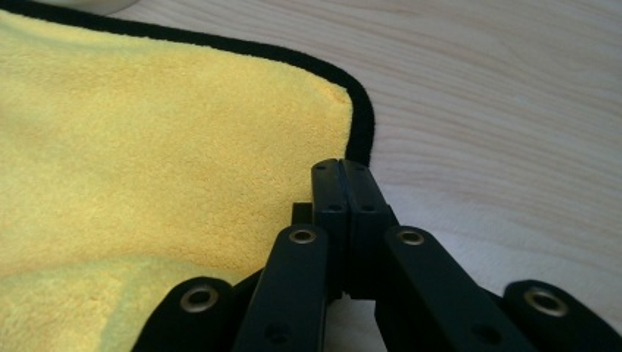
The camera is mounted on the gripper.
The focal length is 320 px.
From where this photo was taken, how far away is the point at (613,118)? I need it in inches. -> 5.5 in.
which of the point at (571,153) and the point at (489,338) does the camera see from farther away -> The point at (571,153).
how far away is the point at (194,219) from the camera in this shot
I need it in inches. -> 4.3 in.
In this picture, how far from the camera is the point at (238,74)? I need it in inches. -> 5.6 in.
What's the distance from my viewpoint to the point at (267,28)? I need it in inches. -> 6.1 in.
